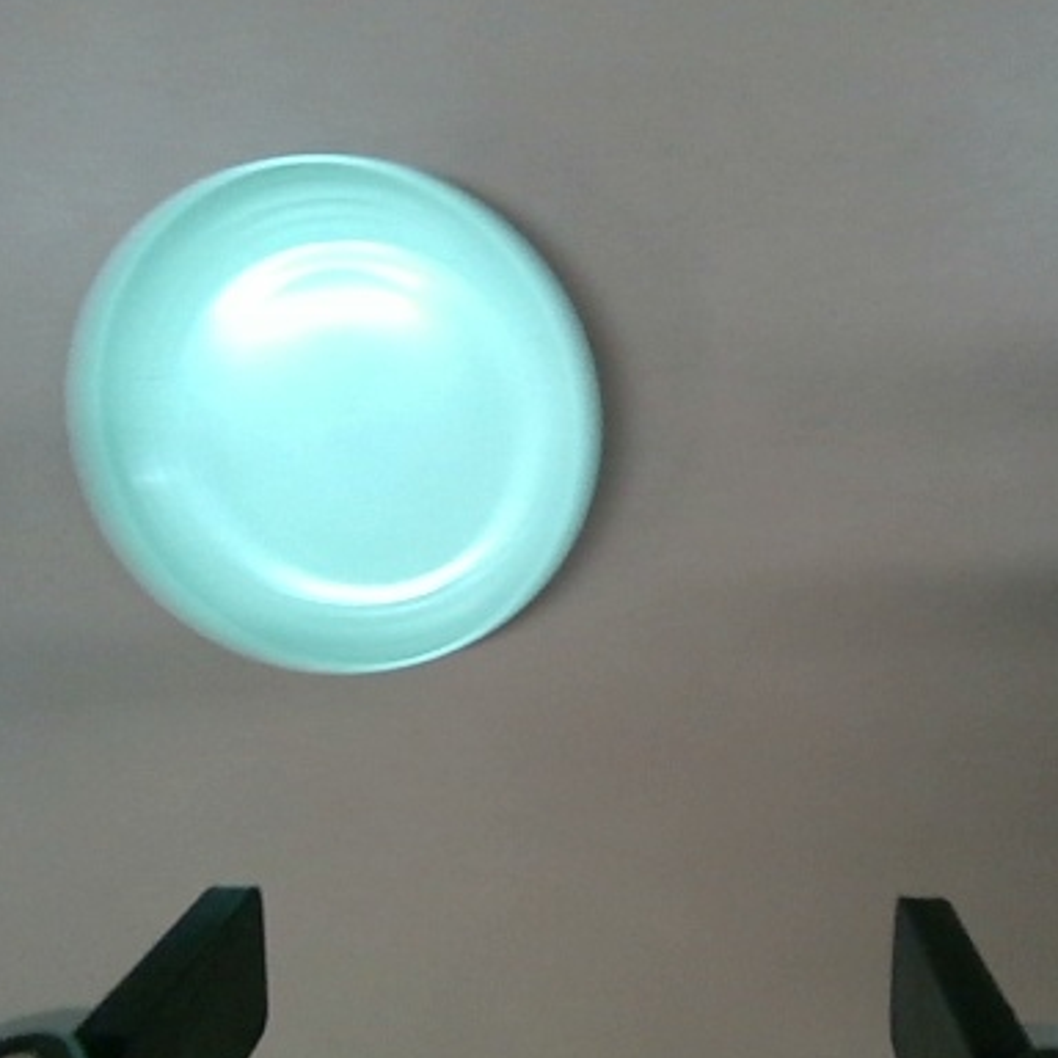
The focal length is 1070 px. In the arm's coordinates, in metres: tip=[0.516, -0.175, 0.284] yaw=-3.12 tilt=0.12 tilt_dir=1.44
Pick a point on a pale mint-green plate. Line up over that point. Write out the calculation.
Pale mint-green plate: at (337, 422)
Where the gripper would land: (636, 557)
Error right in the picture ≈ -0.118 m
Error up in the picture ≈ 0.059 m
Picture right, in the arm's axes = (cos(yaw), sin(yaw)) = (cos(-3.12), sin(-3.12)) = (-1.000, -0.022)
Picture up, in the arm's axes = (-sin(yaw), cos(yaw)) = (0.022, -1.000)
Move = error right * picture right + error up * picture up = -0.118 * (-1.000, -0.022) + 0.059 * (0.022, -1.000) = (0.119, -0.056) m
Target = tip + move = (0.516, -0.175) + (0.119, -0.056) = (0.635, -0.231) m
Length of the move = sqrt(0.119^2 + (-0.056)^2) = 0.132 m
Lined up already (within 0.02 m)? 0.132 >= 0.02, so no
